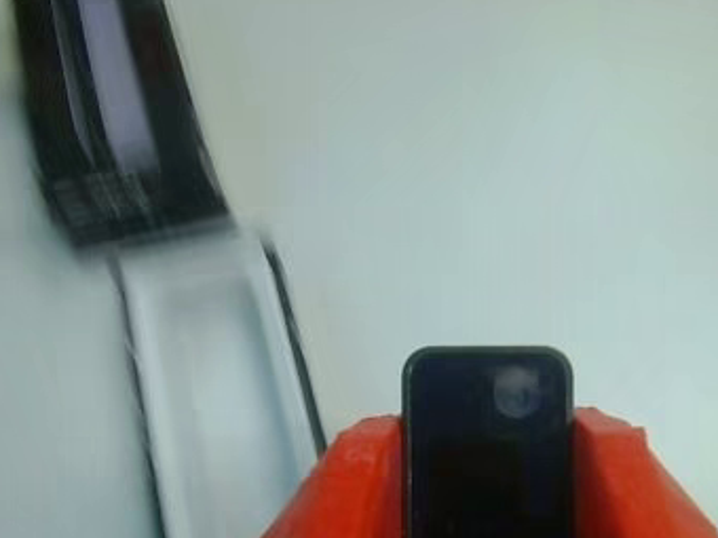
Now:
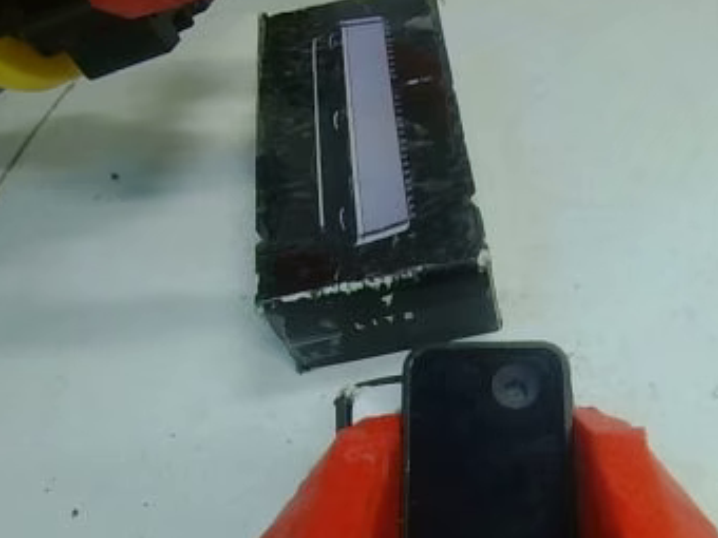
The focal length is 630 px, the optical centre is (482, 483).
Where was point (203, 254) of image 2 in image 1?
out of view
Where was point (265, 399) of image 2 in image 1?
[66, 294]
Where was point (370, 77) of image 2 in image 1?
[121, 37]
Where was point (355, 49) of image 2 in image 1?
[105, 14]
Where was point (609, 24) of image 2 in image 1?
out of view
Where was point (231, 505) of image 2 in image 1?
[52, 372]
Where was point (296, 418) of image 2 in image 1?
[96, 307]
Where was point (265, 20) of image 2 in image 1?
out of view
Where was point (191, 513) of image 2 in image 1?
[19, 382]
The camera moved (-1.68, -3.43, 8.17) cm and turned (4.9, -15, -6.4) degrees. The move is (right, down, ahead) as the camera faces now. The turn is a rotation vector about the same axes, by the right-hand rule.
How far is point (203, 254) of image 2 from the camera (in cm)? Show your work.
In image 1: out of view, so can't triangulate
Estimated depth ≈ 18.7 cm
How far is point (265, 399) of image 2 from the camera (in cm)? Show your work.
In image 1: (66, 294)
Lens distortion: small
Corrected for the turn = (66, 294) rotated by (-4.9, 15, 6.4) degrees = (295, 339)
Disparity in y = 339 - 399 = -60 px
Pixels from centre = 339 - 483 = -144 px
Depth = (focal length * move down - pixels from centre * move ahead) / disparity = (630 * (-3.43) - (-144) * 8.17) / (-60) = (-2160.9 - (-1176.48)) / (-60) = -984.42 / (-60) = 16.4 cm
